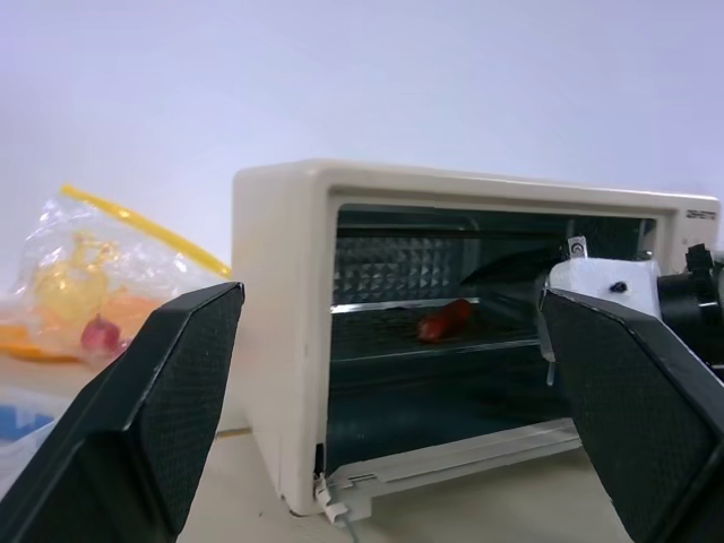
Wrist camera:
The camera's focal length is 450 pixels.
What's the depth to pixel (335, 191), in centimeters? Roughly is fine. 20
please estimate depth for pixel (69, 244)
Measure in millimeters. 439
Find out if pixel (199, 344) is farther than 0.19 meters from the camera no
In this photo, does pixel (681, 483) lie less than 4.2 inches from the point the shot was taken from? yes
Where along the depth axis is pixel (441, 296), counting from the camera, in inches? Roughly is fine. 21
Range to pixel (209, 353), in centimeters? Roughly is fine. 8
